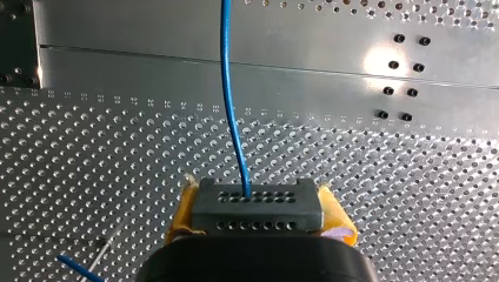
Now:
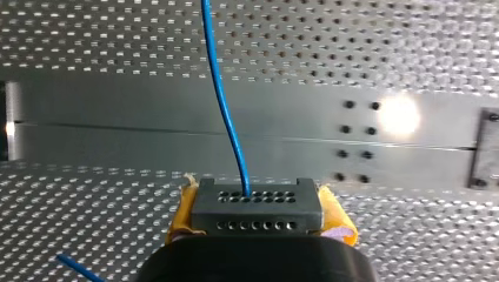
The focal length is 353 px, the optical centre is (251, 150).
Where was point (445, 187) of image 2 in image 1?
[483, 127]
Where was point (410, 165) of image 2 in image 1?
[452, 103]
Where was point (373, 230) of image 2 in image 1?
[409, 168]
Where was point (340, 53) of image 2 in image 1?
out of view
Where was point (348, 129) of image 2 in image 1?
[396, 65]
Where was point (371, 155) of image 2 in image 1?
[416, 93]
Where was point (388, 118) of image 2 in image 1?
[437, 54]
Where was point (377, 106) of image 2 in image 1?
[425, 41]
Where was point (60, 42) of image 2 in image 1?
out of view
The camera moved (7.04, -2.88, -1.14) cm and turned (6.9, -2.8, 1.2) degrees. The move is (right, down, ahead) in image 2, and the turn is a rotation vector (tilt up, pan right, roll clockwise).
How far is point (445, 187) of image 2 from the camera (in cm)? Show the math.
In image 1: (483, 127)
Lens distortion: small
Without the rotation = (483, 127) rotated by (-6.9, 2.8, -1.2) degrees = (508, 164)
Shift in x = 508 − 445 = 63 px
Pixels from centre = 508 − 251 = 257 px
Depth = (focal length × move right − pixels from centre × move ahead) / shift = (353 × 7.04 − 257 × (-1.14)) / 63 = (2485.12 − (-292.98)) / 63 = 2778.1 / 63 = 44.1 cm
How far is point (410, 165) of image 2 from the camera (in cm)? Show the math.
In image 1: (452, 103)
Lens distortion: small
Without the rotation = (452, 103) rotated by (-6.9, 2.8, -1.2) degrees = (473, 141)
Shift in x = 473 − 410 = 63 px
Pixels from centre = 473 − 251 = 222 px
Depth = (focal length × move right − pixels from centre × move ahead) / shift = (353 × 7.04 − 222 × (-1.14)) / 63 = (2485.12 − (-253.08)) / 63 = 2738.2 / 63 = 43.5 cm
